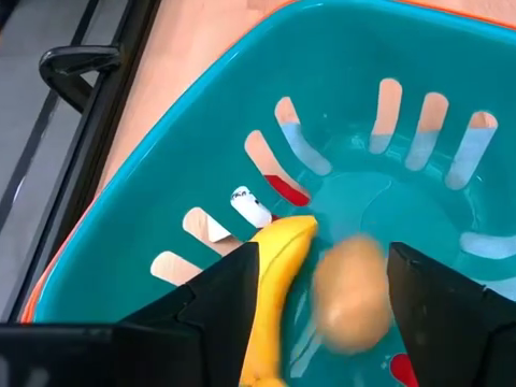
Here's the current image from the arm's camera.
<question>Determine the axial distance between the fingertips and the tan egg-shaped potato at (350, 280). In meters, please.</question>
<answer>0.061 m</answer>
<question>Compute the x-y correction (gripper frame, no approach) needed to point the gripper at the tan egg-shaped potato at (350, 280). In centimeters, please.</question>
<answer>right 2.0 cm / down 4.8 cm</answer>
